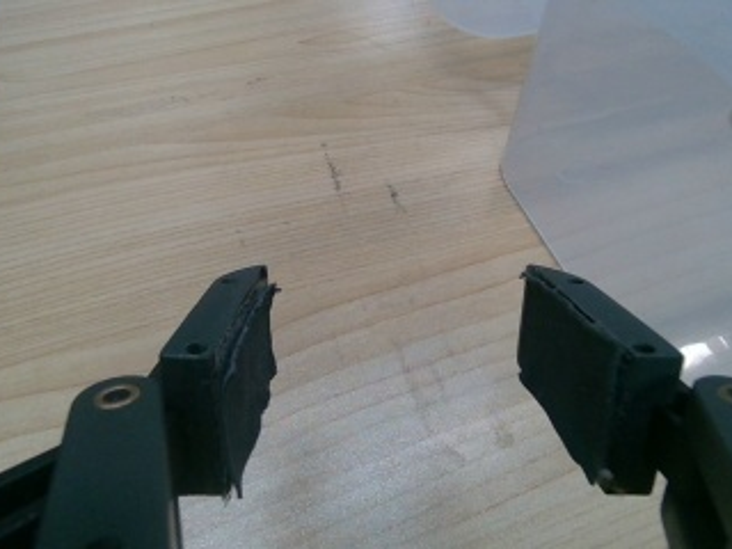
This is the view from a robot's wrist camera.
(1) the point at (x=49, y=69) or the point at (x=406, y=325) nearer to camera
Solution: The point at (x=406, y=325) is nearer the lens.
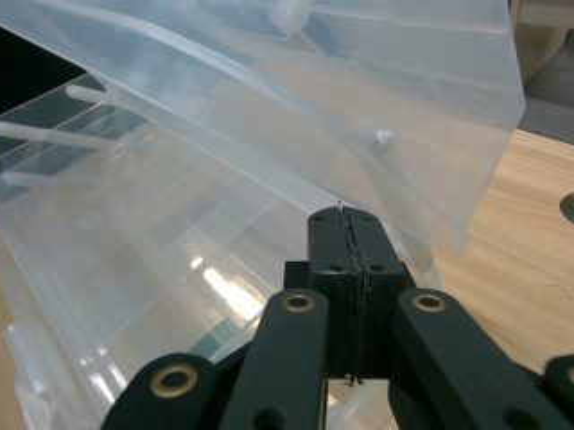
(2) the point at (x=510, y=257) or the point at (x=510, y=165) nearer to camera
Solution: The point at (x=510, y=257) is nearer the lens.
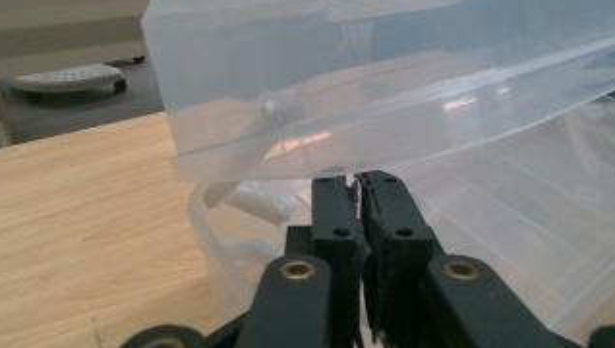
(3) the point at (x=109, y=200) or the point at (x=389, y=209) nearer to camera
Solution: The point at (x=389, y=209) is nearer the lens.
